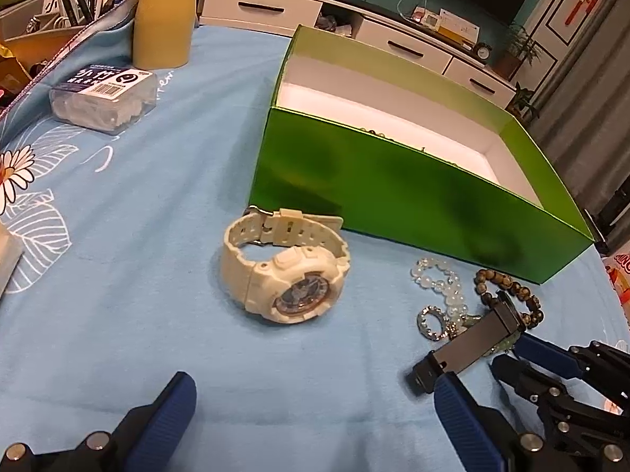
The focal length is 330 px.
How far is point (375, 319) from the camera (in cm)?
18.3
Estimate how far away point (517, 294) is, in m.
0.239
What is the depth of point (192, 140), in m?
0.215
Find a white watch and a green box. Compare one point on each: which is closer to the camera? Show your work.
White watch: pixel (282, 272), depth ~ 13.7 cm
Green box: pixel (398, 197), depth ~ 18.6 cm
Depths: 13.7 < 18.6
Closer to the camera: white watch
